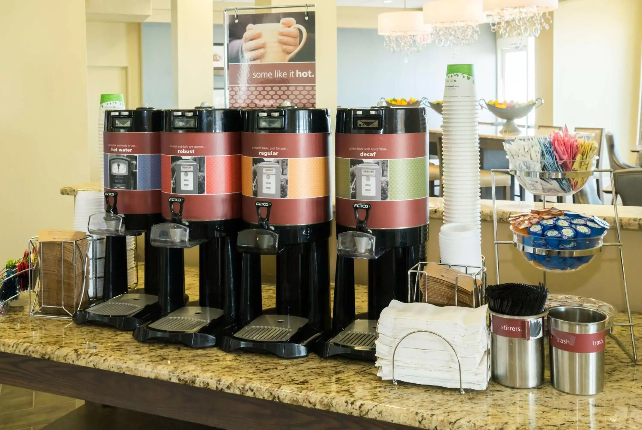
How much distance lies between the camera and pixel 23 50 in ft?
11.6

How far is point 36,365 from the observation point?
1.41 m

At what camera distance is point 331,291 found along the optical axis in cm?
188

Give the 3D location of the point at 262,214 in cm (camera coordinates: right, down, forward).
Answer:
(-12, 0, 136)

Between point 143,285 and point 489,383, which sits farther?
point 143,285

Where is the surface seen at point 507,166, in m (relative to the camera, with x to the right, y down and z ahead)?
(1.79, -0.47, 6.20)

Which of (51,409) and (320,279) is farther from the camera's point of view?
(51,409)

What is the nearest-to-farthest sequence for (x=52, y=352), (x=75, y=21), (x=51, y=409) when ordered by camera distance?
(x=52, y=352)
(x=51, y=409)
(x=75, y=21)

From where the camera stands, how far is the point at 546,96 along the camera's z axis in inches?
339

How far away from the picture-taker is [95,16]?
905 cm

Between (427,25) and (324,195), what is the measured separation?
6.51 m

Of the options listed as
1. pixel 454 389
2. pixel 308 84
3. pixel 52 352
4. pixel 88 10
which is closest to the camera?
pixel 454 389

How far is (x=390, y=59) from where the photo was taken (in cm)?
1179

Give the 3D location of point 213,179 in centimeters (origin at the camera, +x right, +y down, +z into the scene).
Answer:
(-23, -8, 141)

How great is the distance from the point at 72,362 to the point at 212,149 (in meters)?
0.54

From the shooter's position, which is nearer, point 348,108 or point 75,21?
point 348,108

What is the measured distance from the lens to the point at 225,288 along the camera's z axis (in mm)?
1474

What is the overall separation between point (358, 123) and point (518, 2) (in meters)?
5.06

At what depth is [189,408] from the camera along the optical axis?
1.27 m

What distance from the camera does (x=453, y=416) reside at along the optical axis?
1.05 meters

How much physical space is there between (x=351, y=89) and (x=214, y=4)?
284cm

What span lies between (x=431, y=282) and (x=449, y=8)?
5.37m

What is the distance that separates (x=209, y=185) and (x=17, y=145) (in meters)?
2.65
